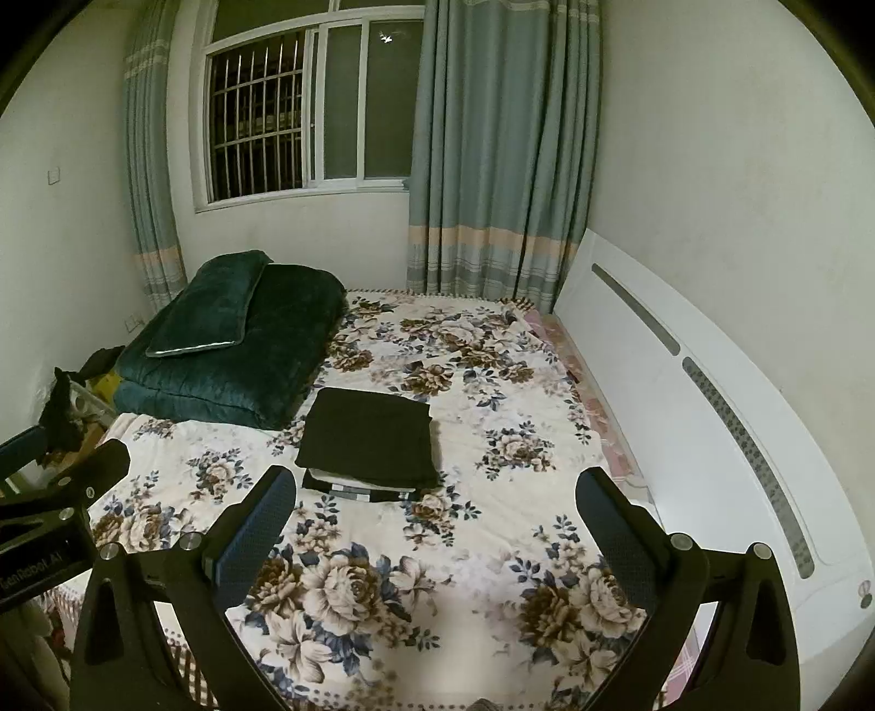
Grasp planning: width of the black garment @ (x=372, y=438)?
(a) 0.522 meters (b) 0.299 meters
b
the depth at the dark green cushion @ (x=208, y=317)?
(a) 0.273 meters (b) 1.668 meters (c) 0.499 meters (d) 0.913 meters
d
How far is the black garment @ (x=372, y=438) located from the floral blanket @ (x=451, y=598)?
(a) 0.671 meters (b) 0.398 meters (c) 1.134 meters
b
